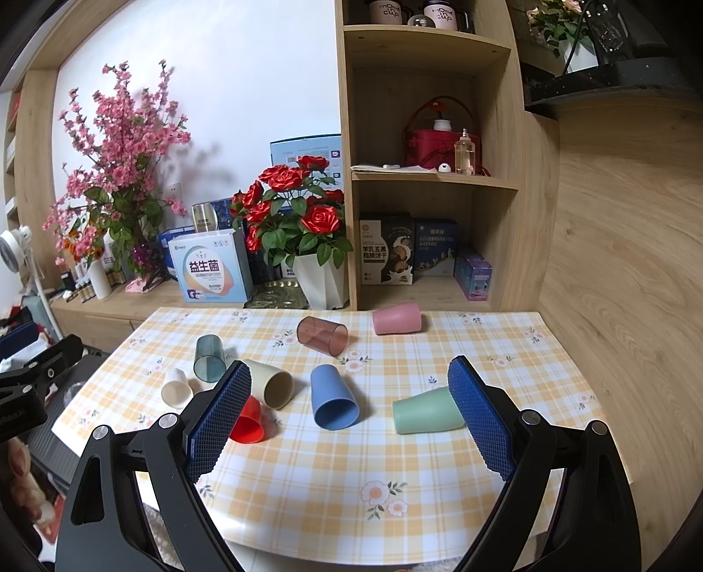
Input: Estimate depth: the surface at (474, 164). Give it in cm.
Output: 59.5 centimeters
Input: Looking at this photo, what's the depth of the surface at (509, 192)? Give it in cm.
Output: 56.9 centimeters
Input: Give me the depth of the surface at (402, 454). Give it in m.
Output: 0.348 meters
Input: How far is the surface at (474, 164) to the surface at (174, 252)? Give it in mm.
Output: 953 millimeters
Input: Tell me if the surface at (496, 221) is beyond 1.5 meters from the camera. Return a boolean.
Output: false
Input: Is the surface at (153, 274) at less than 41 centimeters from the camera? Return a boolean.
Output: false
